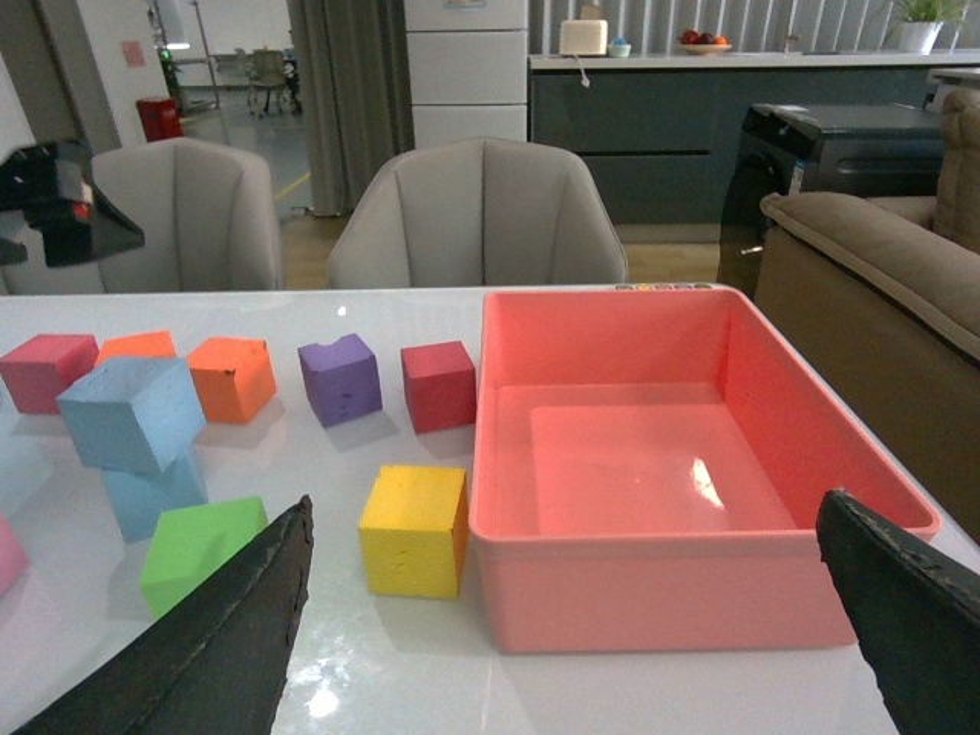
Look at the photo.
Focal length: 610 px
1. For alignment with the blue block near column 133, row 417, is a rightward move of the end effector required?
no
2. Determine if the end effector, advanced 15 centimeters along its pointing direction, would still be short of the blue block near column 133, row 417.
yes
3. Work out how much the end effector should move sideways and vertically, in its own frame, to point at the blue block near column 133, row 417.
23.9 centimeters left; 14.9 centimeters down
